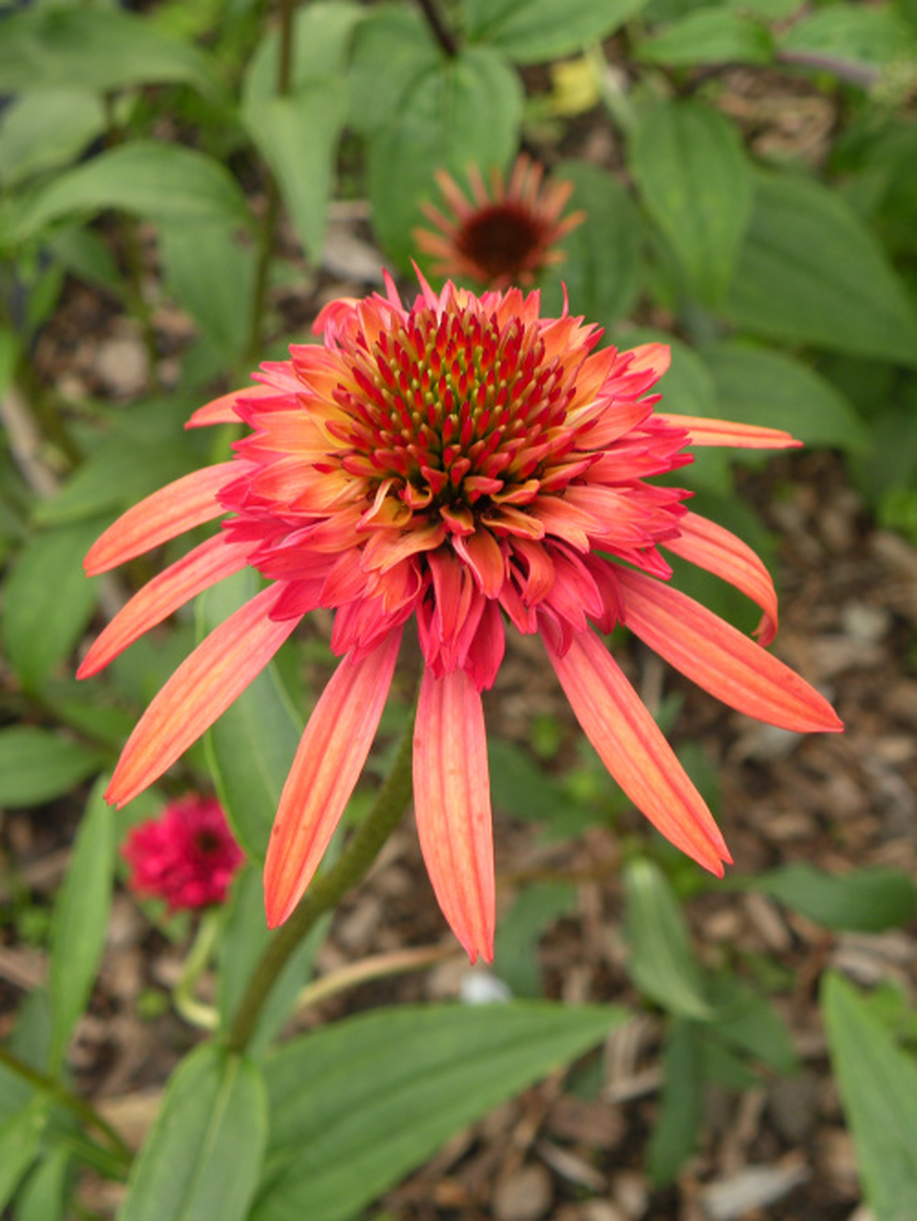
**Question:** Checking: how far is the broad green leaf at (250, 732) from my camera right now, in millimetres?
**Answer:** 218

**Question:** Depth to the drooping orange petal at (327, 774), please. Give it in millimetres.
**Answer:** 186

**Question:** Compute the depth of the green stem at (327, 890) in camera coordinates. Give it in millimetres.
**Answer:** 211

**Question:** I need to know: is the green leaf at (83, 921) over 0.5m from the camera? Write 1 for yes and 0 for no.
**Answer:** 0

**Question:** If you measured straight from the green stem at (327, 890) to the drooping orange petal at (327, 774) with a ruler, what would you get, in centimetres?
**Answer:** 3.1

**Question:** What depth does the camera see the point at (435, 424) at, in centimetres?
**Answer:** 19.9

